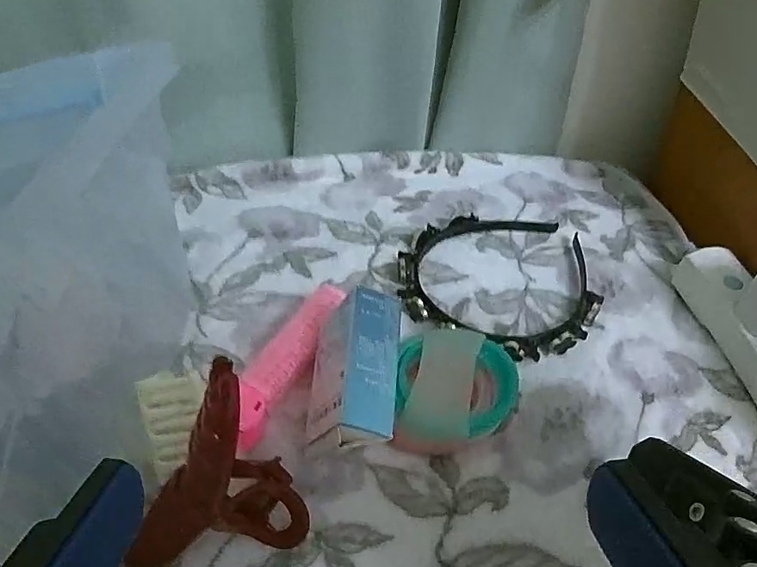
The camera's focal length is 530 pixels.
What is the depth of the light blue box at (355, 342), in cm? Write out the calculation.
Actual size ≈ 7.5 cm
Edge pixels: (348, 446), (360, 286)
Size in pixels = √((360 − 348)² + (446 − 286)²) = 160 px
Depth = focal length × actual size / size in pixels = 530 × 7.5 / 160 = 24.8 cm
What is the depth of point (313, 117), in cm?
40.2
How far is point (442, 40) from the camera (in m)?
0.373
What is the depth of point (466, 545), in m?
0.222
